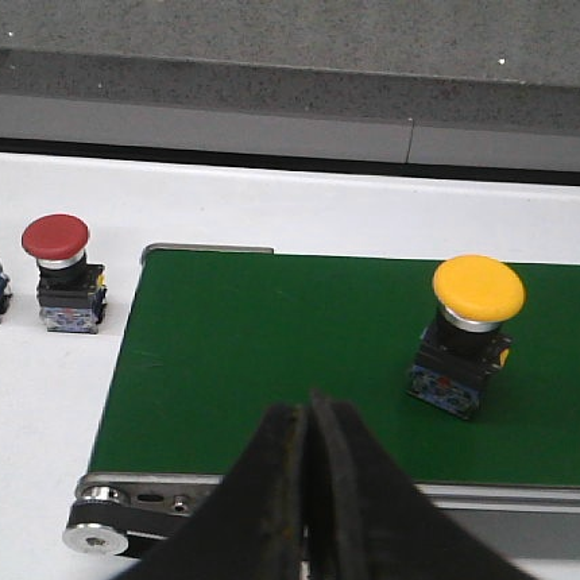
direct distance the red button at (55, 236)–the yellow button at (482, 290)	0.254 m
